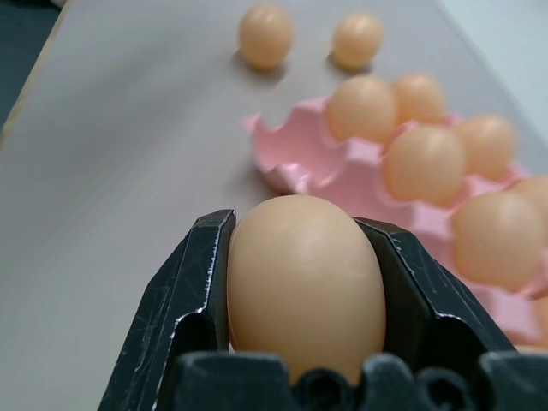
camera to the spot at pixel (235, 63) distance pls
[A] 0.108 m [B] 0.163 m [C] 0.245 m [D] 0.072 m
C
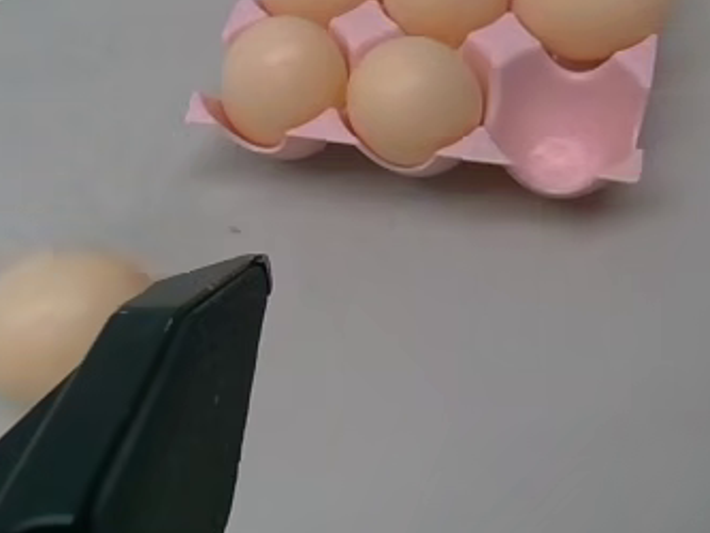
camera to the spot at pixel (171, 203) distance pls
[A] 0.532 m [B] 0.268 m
B
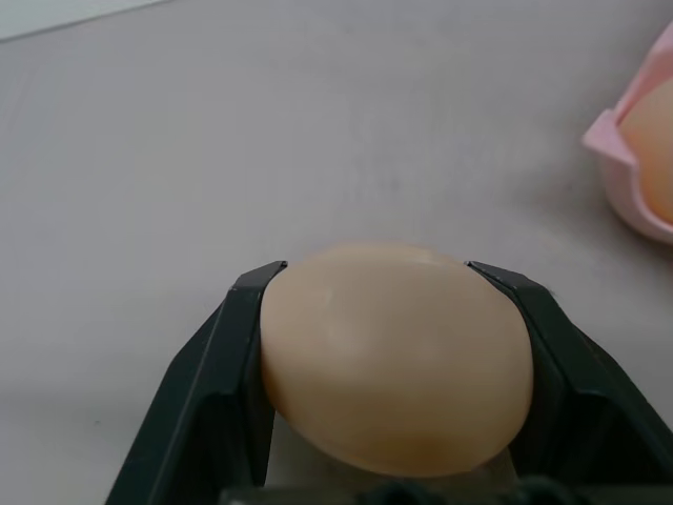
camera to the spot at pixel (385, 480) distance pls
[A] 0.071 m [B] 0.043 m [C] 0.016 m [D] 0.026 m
A
